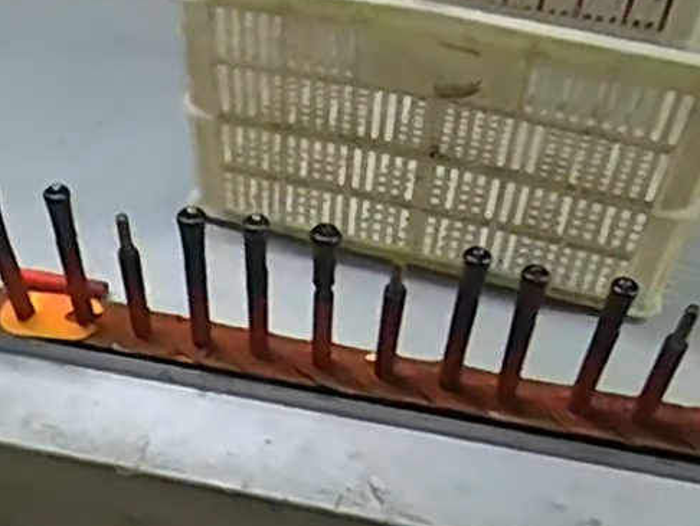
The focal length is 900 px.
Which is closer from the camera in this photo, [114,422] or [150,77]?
[114,422]

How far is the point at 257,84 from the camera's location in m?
0.773

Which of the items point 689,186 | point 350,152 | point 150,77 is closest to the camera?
point 689,186

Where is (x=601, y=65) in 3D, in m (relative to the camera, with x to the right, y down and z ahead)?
(0.184, -0.145, 0.678)

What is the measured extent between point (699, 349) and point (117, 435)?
0.532 metres

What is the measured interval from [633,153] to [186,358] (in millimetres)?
391

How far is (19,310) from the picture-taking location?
73.4 centimetres

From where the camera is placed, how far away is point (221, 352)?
747mm

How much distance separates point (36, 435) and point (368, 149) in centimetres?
36.3

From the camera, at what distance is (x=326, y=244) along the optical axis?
639 mm

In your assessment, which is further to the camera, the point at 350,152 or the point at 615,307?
the point at 350,152

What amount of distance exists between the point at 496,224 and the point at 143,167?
478mm

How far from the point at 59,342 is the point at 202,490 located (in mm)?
177

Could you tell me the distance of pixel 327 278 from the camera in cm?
66.3

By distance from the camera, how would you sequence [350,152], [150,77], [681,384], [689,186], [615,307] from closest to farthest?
[615,307], [689,186], [350,152], [681,384], [150,77]

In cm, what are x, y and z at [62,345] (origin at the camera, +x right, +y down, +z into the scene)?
(-23.8, 6.8, 73.5)

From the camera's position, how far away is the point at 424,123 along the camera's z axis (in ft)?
2.506

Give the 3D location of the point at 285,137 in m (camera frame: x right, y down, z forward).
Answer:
(-0.057, -0.110, 0.800)

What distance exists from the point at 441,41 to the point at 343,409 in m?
0.296

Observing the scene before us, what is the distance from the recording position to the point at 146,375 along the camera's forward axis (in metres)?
0.731

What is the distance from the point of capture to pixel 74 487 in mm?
694

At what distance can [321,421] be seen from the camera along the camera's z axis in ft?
2.346

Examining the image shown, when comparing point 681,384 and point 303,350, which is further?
point 681,384
